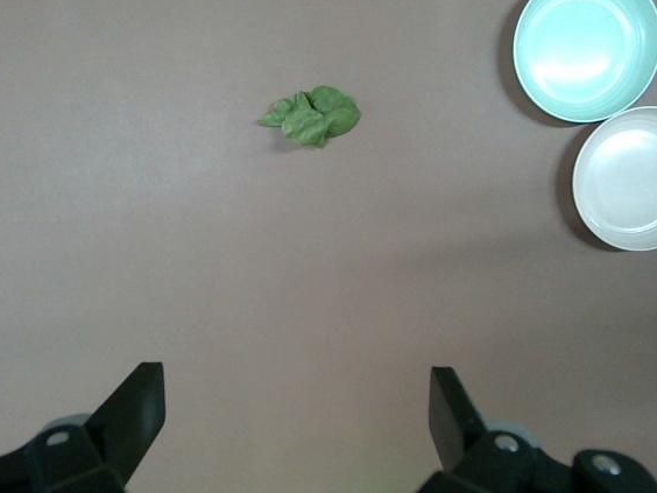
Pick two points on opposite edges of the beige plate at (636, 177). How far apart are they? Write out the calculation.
Real size ≈ 19.7 cm
Edge pixels: (633, 108), (633, 251)
Size in pixels = 251 - 108 = 143 px
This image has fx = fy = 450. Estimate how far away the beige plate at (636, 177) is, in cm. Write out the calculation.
Depth = focal length * real size / size in pixels = 450 * 19.7 / 143 = 62.0 cm
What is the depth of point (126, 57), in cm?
61.3
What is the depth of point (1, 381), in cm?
66.4
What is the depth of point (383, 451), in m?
0.680
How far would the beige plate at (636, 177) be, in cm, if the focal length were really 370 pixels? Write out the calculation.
Depth = focal length * real size / size in pixels = 370 * 19.7 / 143 = 51.0 cm
